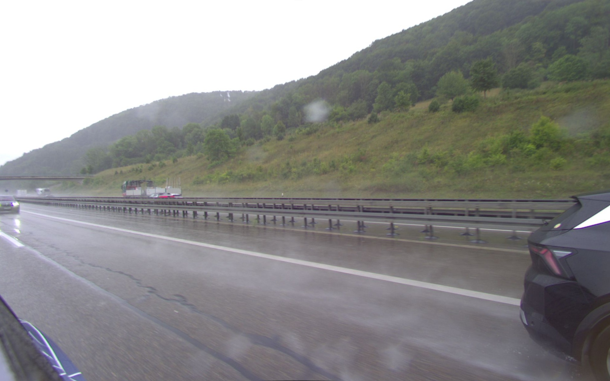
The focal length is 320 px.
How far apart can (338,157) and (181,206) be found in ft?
110

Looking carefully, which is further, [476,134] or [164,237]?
[476,134]

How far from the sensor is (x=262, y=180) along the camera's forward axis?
54792 millimetres

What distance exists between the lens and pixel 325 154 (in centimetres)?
5716

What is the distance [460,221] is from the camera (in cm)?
919

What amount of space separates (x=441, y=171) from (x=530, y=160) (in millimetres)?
8095

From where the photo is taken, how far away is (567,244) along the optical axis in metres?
2.32

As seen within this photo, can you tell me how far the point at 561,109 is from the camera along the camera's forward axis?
1544 inches

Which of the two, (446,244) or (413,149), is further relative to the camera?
(413,149)

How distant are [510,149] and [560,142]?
4.27 m

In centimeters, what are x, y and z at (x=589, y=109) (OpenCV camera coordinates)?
(3444, -922, 3770)

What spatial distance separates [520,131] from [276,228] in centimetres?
3208

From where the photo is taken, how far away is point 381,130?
59.1 m

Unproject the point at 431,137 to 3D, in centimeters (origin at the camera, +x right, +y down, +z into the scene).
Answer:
(1919, -732, 4636)

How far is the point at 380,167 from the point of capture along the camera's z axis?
141 ft

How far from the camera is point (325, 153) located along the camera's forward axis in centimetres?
5764

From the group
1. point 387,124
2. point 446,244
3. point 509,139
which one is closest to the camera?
point 446,244

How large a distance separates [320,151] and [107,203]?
122 feet

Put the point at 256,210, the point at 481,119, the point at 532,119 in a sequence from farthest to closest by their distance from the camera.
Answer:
1. the point at 481,119
2. the point at 532,119
3. the point at 256,210

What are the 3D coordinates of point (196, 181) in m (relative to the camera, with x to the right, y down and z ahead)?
(-22.40, -1.75, 68.26)

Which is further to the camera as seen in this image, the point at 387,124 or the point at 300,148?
the point at 300,148

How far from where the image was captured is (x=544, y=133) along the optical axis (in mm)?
31938

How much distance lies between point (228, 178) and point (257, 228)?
49526mm
